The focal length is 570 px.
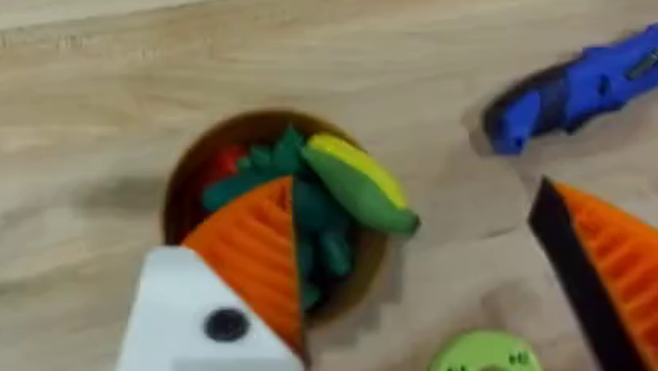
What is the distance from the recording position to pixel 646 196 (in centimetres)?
52.4

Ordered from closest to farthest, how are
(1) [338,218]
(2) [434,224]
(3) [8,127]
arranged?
(1) [338,218], (3) [8,127], (2) [434,224]

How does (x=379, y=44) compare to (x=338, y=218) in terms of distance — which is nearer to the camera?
(x=338, y=218)

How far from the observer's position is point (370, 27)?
1.593 feet

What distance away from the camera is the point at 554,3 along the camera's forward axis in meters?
0.536

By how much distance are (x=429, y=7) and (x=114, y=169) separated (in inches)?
11.62

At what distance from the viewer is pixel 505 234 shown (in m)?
0.484

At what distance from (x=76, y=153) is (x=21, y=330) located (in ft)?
0.428

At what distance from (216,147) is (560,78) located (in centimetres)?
28.8

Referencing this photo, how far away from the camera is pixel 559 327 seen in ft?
1.577

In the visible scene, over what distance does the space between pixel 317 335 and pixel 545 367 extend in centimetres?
18.6

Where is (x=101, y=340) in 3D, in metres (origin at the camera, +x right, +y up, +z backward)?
(-0.161, -0.110, -0.392)

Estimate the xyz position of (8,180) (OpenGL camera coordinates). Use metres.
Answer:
(-0.229, 0.004, -0.393)

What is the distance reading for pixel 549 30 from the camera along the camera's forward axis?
1.739 feet

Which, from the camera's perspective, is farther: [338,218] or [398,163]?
[398,163]

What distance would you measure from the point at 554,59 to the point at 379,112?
0.171m

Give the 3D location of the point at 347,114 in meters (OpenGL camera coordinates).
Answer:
(0.014, 0.057, -0.468)

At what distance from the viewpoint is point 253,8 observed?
1.519 feet

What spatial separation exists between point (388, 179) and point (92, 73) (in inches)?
9.65

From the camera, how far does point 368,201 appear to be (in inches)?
12.70

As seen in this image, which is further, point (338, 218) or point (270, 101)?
point (270, 101)

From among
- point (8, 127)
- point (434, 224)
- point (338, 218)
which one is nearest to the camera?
point (338, 218)

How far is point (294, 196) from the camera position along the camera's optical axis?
330 millimetres
